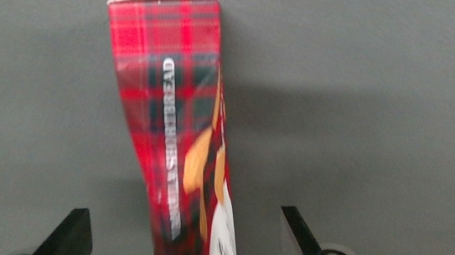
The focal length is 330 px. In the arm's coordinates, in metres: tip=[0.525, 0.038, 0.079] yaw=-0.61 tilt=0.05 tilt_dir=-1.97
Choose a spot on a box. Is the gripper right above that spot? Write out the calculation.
Box: at (175, 126)
Spot straight below the gripper: (182, 209)
Error right in the image ≈ 0.001 m
Error up in the image ≈ 0.057 m
Image right, in the arm's axes = (cos(yaw), sin(yaw)) = (cos(-0.61), sin(-0.61)) = (0.820, -0.573)
Image up, in the arm's axes = (-sin(yaw), cos(yaw)) = (0.573, 0.820)
Move = error right × image right + error up × image up = 0.001 × (0.820, -0.573) + 0.057 × (0.573, 0.820) = (0.033, 0.046) m
Target = tip + move = (0.525, 0.038) + (0.033, 0.046) = (0.558, 0.084) m
Length of the move = √(0.033² + 0.046²) = 0.057 m
Lined up (within 0.02 m)? 0.057 ≥ 0.02, so no
